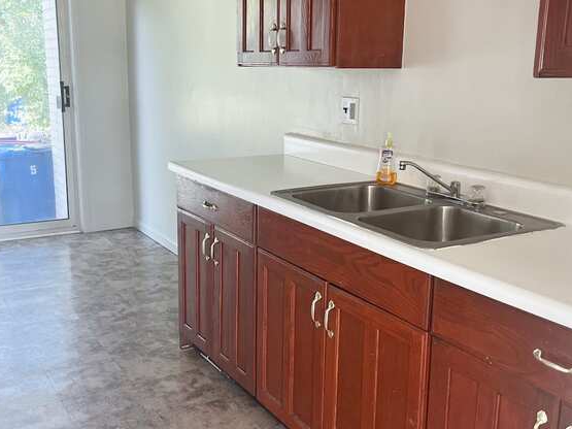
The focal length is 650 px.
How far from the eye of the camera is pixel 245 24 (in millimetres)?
2831

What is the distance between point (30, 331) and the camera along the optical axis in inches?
130

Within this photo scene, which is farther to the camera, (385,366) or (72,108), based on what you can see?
(72,108)

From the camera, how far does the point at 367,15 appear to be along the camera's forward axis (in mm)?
2394

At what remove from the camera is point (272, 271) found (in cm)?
229

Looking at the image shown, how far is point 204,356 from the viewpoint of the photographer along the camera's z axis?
118 inches

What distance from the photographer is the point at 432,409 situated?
165cm

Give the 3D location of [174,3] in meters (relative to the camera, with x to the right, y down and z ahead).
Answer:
(-0.74, -1.40, 4.28)

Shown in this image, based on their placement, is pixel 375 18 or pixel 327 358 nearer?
pixel 327 358

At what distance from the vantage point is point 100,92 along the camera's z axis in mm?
5078

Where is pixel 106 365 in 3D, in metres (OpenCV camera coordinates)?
(-0.82, 0.69, 2.96)

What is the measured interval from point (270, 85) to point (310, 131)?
448 mm

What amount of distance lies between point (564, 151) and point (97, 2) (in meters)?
4.00

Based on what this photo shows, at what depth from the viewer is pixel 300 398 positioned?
2.22 m

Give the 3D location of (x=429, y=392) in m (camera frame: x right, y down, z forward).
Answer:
(0.36, 0.45, 1.65)

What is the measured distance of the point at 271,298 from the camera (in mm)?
2310

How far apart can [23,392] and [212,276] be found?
932 millimetres

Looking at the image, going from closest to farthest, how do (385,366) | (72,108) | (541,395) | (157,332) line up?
(541,395)
(385,366)
(157,332)
(72,108)

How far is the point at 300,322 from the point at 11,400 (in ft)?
4.36

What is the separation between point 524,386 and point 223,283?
4.82 feet

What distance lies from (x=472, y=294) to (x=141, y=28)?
3.99m

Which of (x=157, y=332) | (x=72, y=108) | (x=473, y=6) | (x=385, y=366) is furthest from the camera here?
(x=72, y=108)

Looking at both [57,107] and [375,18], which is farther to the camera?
[57,107]
